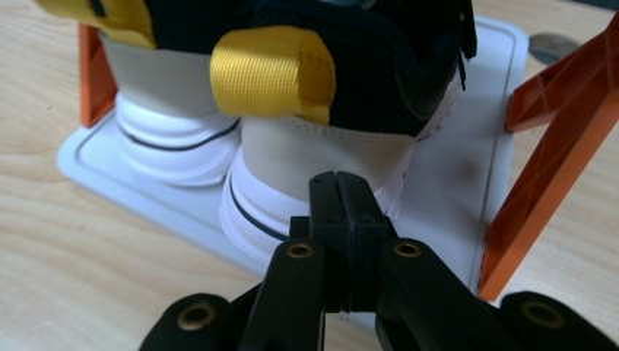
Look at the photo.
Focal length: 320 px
Farther one, the surface at column 441, row 129 or the surface at column 216, row 206? -> the surface at column 441, row 129
Is the surface at column 57, row 92 nearer the camera than the surface at column 162, row 132, or is it the reverse? -> the surface at column 162, row 132
Depth of the surface at column 186, row 174 from the viewer? -> 15.6 cm
Camera-to-surface at column 508, row 148 range? -> 19.1 cm
In the actual world, the surface at column 485, row 183 is how far from the surface at column 57, row 92? -> 28.8 cm
Give me the range from the camera to the surface at column 485, row 183. -> 17.7 cm
